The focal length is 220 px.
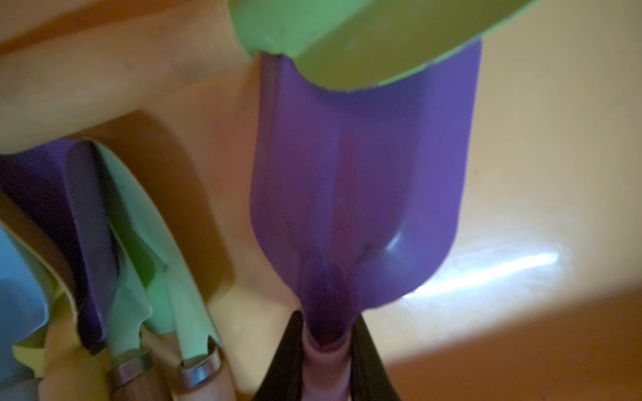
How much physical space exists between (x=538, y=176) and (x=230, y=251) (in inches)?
4.99

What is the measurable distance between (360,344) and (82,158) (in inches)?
4.61

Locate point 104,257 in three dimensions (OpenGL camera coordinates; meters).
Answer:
(-0.089, -0.024, -0.090)

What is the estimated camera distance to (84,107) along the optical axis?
0.240 feet

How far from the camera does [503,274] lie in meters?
0.09

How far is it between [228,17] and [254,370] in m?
0.15

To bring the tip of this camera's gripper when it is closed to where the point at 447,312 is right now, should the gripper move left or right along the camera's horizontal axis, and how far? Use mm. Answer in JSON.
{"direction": "right", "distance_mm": 52}

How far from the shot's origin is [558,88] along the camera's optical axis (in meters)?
0.07

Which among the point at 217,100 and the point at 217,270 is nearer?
the point at 217,100

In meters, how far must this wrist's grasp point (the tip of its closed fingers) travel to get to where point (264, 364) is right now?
0.05

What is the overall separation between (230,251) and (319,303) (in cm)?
5.1

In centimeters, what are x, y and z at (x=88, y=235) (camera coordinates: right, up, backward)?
(-9.0, -1.5, -8.5)

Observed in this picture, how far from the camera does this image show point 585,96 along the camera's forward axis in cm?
7.2

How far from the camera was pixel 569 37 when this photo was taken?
0.07m

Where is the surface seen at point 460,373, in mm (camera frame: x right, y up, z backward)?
(61, -76, -101)

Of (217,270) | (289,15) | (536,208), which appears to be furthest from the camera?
(217,270)

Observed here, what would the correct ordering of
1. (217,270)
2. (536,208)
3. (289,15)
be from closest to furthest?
1. (289,15)
2. (536,208)
3. (217,270)

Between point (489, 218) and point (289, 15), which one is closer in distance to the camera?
point (289, 15)

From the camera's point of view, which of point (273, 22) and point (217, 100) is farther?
point (217, 100)

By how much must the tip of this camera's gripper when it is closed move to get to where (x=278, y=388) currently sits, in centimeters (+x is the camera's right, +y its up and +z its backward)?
(-1.1, 0.8, 4.2)

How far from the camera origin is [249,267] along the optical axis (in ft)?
0.35

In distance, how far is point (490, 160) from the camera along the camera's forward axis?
8.1cm

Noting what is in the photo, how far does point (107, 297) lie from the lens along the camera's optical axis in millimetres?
91

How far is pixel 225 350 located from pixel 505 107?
0.16 meters

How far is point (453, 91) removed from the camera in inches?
2.93

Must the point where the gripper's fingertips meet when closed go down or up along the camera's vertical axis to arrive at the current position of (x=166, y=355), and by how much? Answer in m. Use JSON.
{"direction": "down", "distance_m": 0.022}
